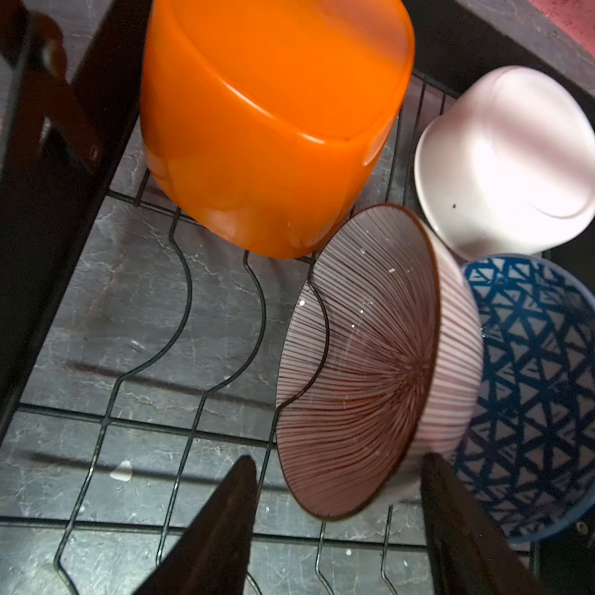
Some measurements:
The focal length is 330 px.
Is the orange bowl located at (271,119) positioned to the left or right of the gripper in this frame? Return JSON.
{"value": "left"}
I'm aiming for the blue-triangle bowl located at (549,391): left or right from here? Return JSON.
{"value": "right"}
Along the gripper's pointing direction, would the orange bowl located at (271,119) lie beyond a 0.023 meters advance? Return JSON.
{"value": true}
Does the extended centerline of the gripper come within 0.01 meters of the striped bowl located at (368,361)? Return JSON.
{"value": false}
How far does the hand need to go straight ahead to be even with the blue-triangle bowl located at (549,391)? Measure in meters. Roughly is fine. Return JSON.
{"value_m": 0.07}
Tell me the along-axis distance from the gripper's tips to the striped bowl located at (368,361). Measure in meters. Roughly is fine. Return JSON.
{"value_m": 0.08}
